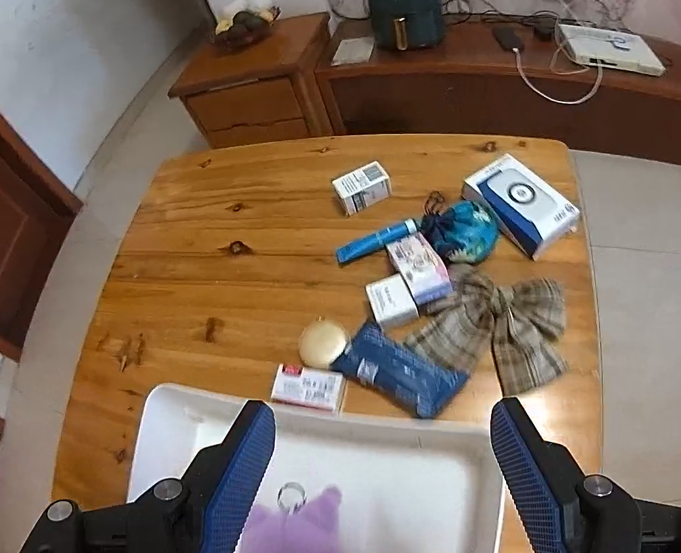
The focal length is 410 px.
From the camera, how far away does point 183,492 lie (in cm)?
7.4

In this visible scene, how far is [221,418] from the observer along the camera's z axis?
354 millimetres

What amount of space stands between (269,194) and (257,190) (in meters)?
0.022

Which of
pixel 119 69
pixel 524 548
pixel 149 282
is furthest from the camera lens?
pixel 119 69

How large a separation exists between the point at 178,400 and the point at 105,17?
7.513 ft

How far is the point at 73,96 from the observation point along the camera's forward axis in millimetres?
1578

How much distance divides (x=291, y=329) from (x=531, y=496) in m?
0.353

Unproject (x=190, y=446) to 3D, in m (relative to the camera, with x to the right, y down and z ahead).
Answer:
(-0.150, 0.165, 0.349)

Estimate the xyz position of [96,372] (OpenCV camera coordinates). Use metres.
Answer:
(-0.324, 0.123, 0.447)

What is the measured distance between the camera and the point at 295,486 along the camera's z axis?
0.321m

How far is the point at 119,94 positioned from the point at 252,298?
2138 millimetres

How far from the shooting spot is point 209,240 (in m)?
0.502

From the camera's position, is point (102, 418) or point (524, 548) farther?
point (102, 418)

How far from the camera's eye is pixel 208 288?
0.466 metres

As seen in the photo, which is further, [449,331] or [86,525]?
[449,331]

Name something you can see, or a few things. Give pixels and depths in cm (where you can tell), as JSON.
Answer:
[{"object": "plaid bow", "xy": [501, 327]}, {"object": "white tray", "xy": [432, 468], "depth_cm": 29.8}, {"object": "wooden table", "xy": [221, 258], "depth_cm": 48.3}, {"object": "purple plush toy", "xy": [297, 547]}]

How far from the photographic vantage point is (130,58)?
1.866 m

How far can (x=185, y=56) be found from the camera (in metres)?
2.253
